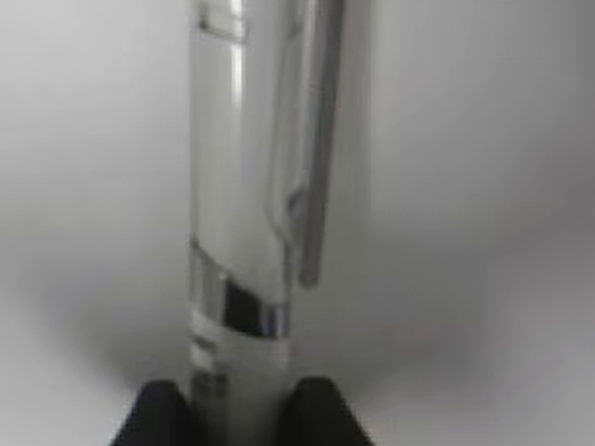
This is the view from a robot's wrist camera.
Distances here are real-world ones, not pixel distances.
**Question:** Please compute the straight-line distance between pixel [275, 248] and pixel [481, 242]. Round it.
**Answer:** 1 inch

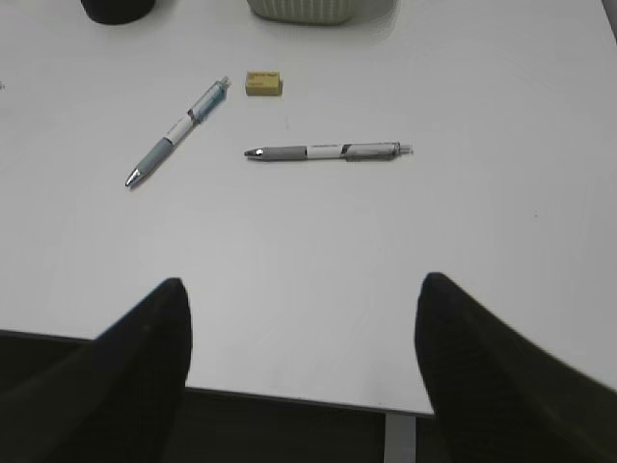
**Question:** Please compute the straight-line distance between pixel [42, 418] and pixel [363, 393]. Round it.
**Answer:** 11 inches

